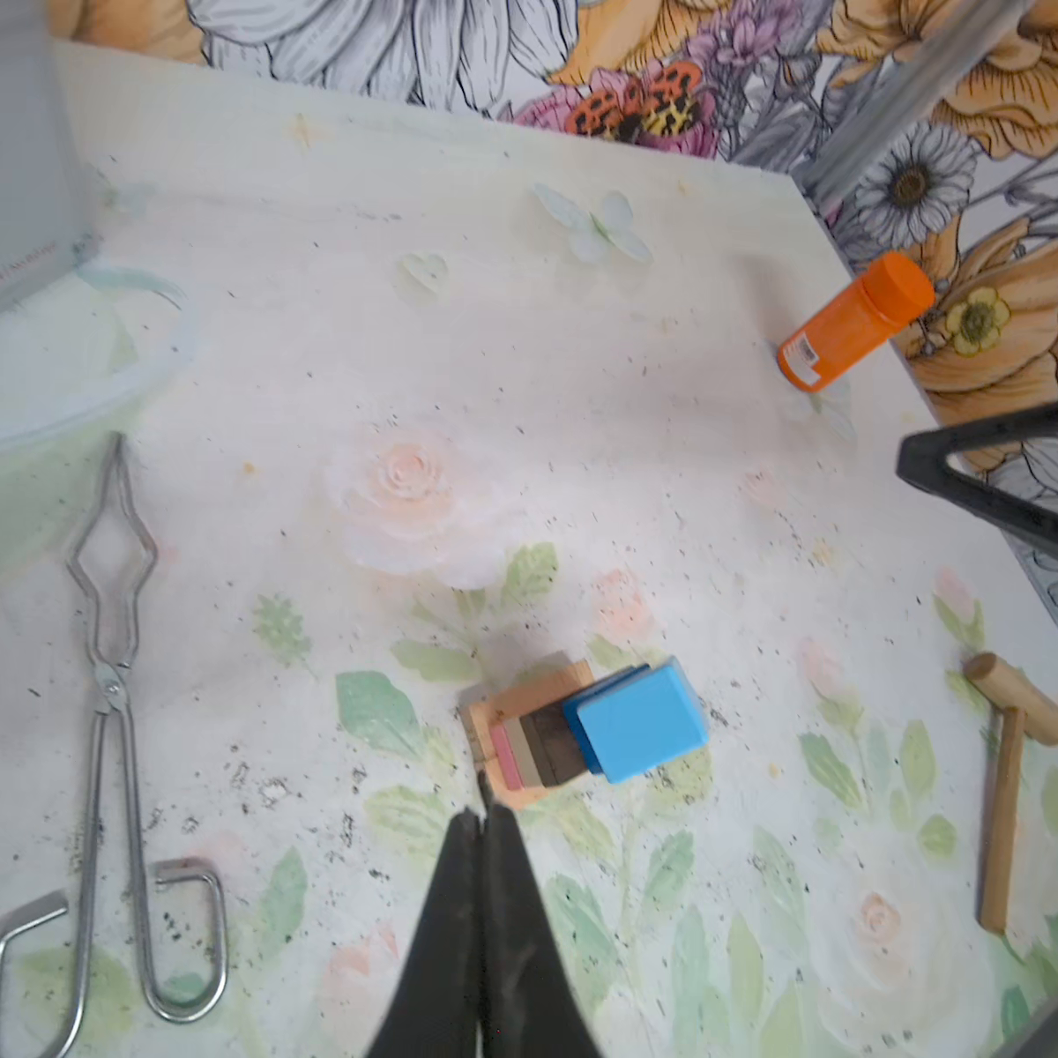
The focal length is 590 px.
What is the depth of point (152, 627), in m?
0.271
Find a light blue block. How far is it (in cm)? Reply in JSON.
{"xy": [644, 725], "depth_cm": 21.5}
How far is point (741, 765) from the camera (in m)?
0.354
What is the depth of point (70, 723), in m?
0.245
